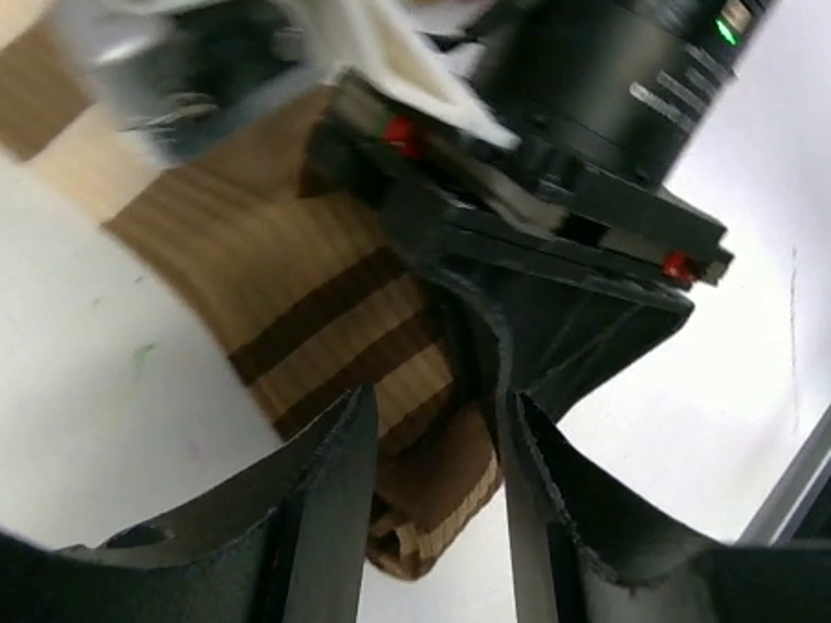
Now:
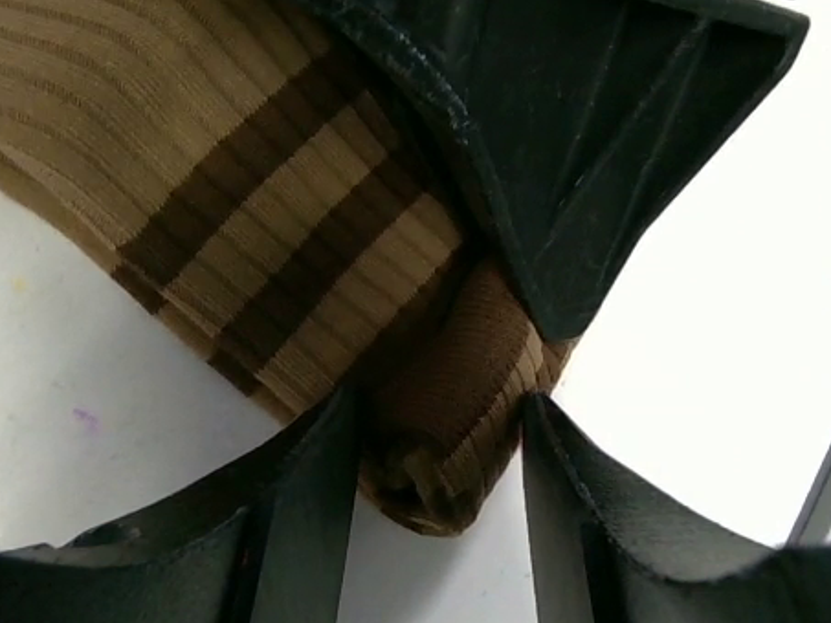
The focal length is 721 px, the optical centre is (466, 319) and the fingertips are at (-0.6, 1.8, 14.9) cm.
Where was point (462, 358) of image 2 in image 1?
[446, 466]
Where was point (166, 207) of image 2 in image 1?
[273, 326]
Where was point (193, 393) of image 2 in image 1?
[260, 444]
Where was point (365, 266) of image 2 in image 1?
[388, 384]
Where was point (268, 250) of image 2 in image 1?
[329, 363]
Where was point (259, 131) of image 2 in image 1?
[337, 289]
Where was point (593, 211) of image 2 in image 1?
[551, 386]
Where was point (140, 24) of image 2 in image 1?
[282, 215]
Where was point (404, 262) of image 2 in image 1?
[413, 386]
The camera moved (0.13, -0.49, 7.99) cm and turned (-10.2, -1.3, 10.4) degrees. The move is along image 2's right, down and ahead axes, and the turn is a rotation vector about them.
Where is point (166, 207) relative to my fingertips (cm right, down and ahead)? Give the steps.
Match in image 1: (273, 326)
Lens distortion: small
With the camera's turn undone = (273, 326) rotated by (10.2, 1.3, -10.4) degrees = (281, 231)
Shift in x = 281 - 166 = 115 px
Pixels from centre = 281 - 466 = -185 px
Depth = (focal length · move right - pixels from centre · move ahead) / shift = (721 · 0.13 - (-185) · 7.99) / 115 = (93.73 - (-1478.15)) / 115 = 1571.88 / 115 = 13.7 cm
Right of the camera = (x - centre x) · depth / focal length = (166 - 466) · 13.7 / 721 = -5.7 cm
Down from the camera = (y - centre y) · depth / focal length = (207 - 319) · 13.7 / 721 = -2.1 cm
From the fingertips = (right, down, depth) - fingertips = (-5.7, -2.1, 13.7) - (-0.6, 1.8, 14.9) = (-5.1, -3.9, -1.2) cm
Between the fingers? no
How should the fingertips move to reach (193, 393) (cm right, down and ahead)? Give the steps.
Match in image 1: (260, 444)
Lens distortion: small
With the camera's turn undone = (260, 444) rotated by (10.2, 1.3, -10.4) degrees = (295, 347)
Shift in x = 295 - 193 = 102 px
Pixels from centre = 295 - 466 = -171 px
Depth = (focal length · move right - pixels from centre · move ahead) / shift = (721 · 0.13 - (-171) · 7.99) / 102 = (93.73 - (-1366.29)) / 102 = 1460.02 / 102 = 14.3 cm
Right of the camera = (x - centre x) · depth / focal length = (193 - 466) · 14.3 / 721 = -5.4 cm
Down from the camera = (y - centre y) · depth / focal length = (393 - 319) · 14.3 / 721 = 1.5 cm
From the fingertips = (right, down, depth) - fingertips = (-5.4, 1.5, 14.3) - (-0.6, 1.8, 14.9) = (-4.8, -0.3, -0.6) cm
Between the fingers? maybe
